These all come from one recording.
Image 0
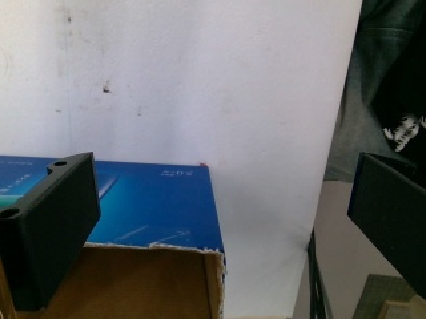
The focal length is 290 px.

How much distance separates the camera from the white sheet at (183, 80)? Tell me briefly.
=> Maybe 12.3 in.
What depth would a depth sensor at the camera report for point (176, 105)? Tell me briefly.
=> Close to 12.6 in.
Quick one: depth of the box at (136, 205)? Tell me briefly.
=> Close to 9.0 in.
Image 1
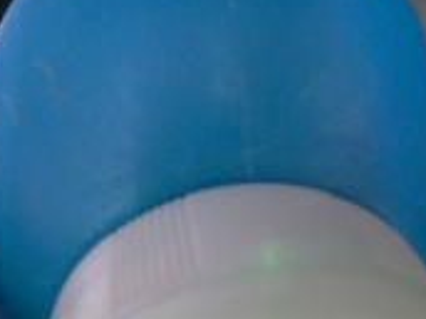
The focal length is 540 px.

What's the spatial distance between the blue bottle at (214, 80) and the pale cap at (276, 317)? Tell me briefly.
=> Straight line: 1.3 in.
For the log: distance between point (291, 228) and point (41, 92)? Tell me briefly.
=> ~1.6 in
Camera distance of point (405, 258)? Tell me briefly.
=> Depth: 2.7 in.
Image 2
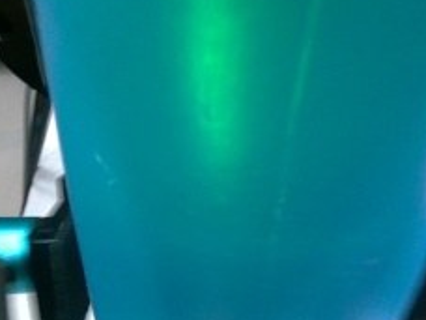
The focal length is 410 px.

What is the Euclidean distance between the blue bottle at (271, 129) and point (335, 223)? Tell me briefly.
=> Somewhere around 0.6 in.
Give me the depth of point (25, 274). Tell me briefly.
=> About 2.8 in from the camera.
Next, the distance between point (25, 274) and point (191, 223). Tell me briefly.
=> Estimated: 1.6 in.
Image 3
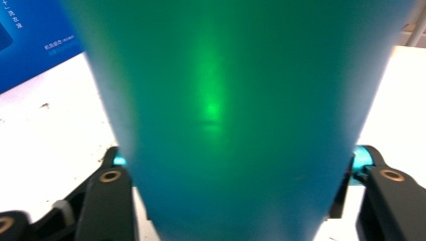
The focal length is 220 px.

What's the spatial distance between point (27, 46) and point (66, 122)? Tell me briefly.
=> That's roughly 5.9 in.
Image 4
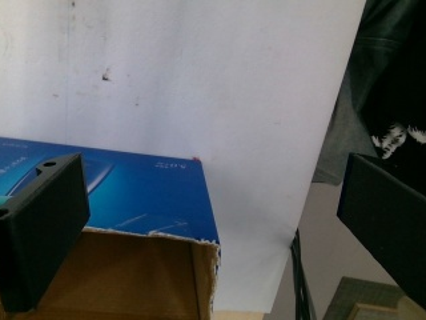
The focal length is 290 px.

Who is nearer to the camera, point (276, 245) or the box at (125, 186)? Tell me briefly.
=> It looks like the box at (125, 186) is nearer.
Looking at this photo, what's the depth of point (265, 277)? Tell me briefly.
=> It's roughly 16.8 in from the lens.
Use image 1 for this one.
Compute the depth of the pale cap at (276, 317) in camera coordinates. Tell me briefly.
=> About 2.2 in from the camera.
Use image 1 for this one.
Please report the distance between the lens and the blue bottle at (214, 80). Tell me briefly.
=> I'd say 3.0 in.
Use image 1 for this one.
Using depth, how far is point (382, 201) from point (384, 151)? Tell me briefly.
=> ~0.3 in
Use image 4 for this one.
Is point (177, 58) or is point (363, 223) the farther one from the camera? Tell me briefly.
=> Point (177, 58), I'd say.
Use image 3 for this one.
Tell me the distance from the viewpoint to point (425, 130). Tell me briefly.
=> Approximately 7.8 in.
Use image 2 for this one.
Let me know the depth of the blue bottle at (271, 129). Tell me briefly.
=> About 1.8 in.
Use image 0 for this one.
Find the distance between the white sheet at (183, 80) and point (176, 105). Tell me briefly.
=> 1.1 in or so.
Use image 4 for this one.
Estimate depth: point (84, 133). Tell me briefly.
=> About 12.6 in from the camera.
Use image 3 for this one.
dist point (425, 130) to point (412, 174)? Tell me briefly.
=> approx 2.4 in
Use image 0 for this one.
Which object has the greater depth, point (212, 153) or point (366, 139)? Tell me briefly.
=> Point (366, 139) is the more distant one.
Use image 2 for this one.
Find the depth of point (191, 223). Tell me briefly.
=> I'd say 2.0 in.
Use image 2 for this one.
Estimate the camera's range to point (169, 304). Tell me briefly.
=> Estimated at 2.4 in.
